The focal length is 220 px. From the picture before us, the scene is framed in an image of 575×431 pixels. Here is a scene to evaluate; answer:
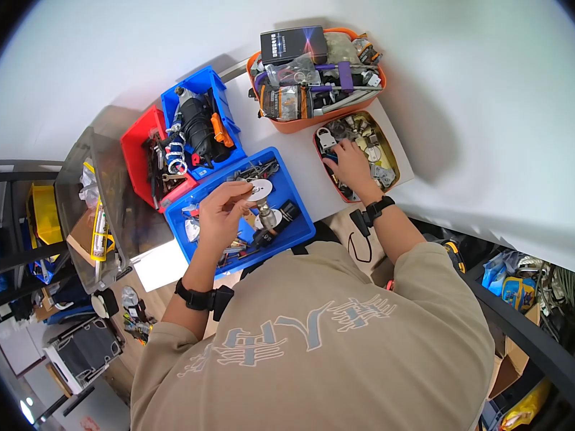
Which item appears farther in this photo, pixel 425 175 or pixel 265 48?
pixel 425 175

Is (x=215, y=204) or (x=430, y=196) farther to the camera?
(x=430, y=196)

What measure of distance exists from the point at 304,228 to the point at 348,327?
42.8 cm

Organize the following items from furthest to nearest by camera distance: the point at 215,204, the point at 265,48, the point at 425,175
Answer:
the point at 425,175 > the point at 265,48 > the point at 215,204

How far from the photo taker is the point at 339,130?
24.20 inches

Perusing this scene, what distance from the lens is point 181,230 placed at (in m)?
0.707

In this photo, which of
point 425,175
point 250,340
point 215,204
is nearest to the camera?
point 250,340

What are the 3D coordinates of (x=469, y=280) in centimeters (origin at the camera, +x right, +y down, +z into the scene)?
(42.2, 15.2, 36.7)

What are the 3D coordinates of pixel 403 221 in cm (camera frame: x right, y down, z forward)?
(24.6, 1.3, 42.3)

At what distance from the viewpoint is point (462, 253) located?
3.126 ft

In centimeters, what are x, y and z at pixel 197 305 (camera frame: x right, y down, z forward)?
(-16.4, 16.2, 35.1)

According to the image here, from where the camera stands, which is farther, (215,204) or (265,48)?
(265,48)

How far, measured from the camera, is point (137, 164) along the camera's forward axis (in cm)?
66.6

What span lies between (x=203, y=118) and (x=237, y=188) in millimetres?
344

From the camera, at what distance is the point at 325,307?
267 millimetres

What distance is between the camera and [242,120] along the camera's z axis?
693 mm

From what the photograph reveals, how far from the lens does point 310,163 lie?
68.1 cm

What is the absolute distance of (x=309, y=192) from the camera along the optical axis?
2.278 ft

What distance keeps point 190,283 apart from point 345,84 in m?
0.573

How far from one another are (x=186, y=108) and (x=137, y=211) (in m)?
0.374

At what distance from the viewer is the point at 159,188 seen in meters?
0.693

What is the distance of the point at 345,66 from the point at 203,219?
1.689 ft

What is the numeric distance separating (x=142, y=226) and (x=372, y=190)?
0.696m
